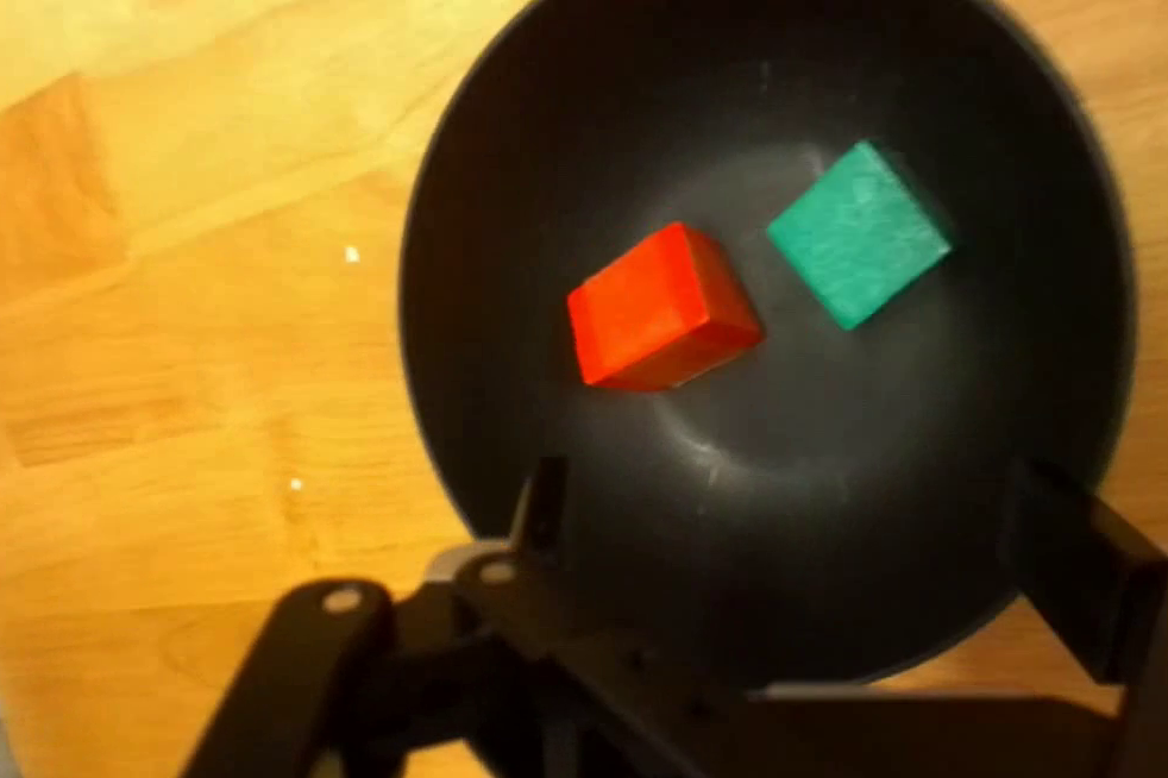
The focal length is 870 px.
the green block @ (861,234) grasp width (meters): 0.03
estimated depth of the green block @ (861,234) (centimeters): 22
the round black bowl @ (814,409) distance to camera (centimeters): 25
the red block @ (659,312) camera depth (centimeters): 23
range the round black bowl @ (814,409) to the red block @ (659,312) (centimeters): 6
